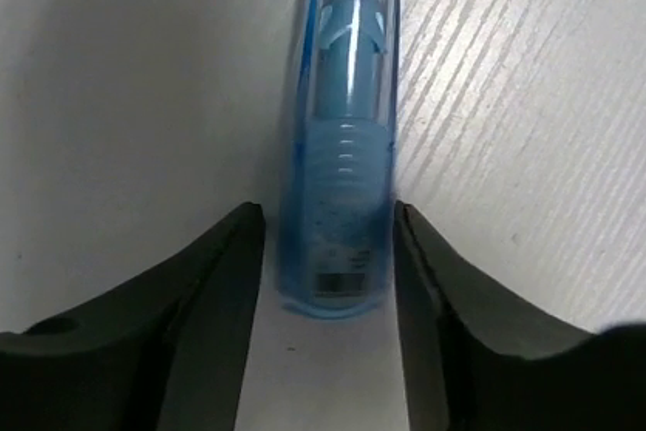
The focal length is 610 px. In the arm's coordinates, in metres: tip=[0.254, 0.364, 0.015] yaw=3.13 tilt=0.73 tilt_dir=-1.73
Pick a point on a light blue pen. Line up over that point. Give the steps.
Light blue pen: pixel (337, 212)
Where the gripper would land: (327, 218)
Gap right in the picture ≈ 0.001 m
Gap up in the picture ≈ 0.004 m
Picture right, in the arm's axes = (cos(yaw), sin(yaw)) = (cos(3.13), sin(3.13)) = (-1.000, 0.012)
Picture up, in the arm's axes = (-sin(yaw), cos(yaw)) = (-0.012, -1.000)
Move = gap right × picture right + gap up × picture up = 0.001 × (-1.000, 0.012) + 0.004 × (-0.012, -1.000) = (-0.001, -0.004) m
New position = tip + move = (0.254, 0.364) + (-0.001, -0.004) = (0.253, 0.360) m
Length of the move = √((-0.001)² + (-0.004)²) = 0.004 m
Lined up to begin with (within 0.02 m)? 0.004 < 0.02, so yes
